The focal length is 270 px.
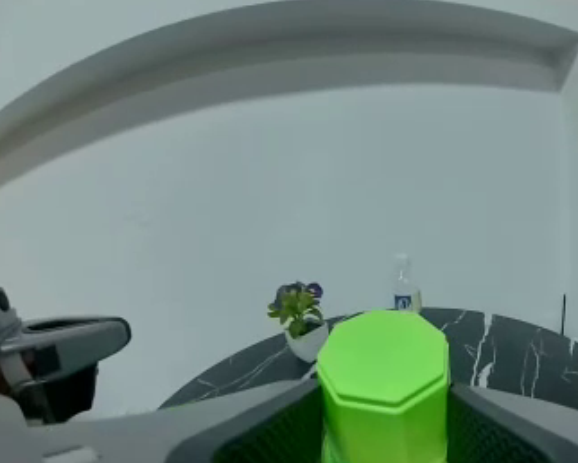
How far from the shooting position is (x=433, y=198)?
669 millimetres

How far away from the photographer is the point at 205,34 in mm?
623

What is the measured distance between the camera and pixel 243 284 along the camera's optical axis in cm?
76.1

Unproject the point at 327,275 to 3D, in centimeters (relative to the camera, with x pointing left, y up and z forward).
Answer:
(-10.1, -11.9, 73.0)

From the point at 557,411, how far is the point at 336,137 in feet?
2.342

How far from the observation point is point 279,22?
23.70 inches

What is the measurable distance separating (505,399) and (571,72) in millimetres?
1070

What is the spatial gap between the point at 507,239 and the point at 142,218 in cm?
108.1

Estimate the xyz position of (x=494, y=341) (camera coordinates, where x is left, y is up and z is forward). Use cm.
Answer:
(-37.0, -20.9, 37.5)

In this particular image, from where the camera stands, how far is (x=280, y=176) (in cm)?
71.7

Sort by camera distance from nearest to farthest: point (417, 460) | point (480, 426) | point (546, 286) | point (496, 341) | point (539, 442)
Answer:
point (539, 442)
point (480, 426)
point (417, 460)
point (496, 341)
point (546, 286)

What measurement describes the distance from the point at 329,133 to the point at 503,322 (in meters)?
0.624

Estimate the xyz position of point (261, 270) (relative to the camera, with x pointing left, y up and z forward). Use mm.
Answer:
(76, -103, 750)

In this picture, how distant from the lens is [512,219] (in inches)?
25.15

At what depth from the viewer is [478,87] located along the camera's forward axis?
615mm

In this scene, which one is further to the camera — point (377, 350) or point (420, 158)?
point (420, 158)

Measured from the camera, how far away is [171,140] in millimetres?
744

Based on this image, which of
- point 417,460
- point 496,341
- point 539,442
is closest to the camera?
point 539,442

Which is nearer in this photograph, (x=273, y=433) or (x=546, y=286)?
(x=273, y=433)

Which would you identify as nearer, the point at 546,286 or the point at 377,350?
the point at 377,350

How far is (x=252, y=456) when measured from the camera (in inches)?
2.62

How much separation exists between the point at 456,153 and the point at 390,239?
1.040 ft

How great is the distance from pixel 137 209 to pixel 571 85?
1378 millimetres
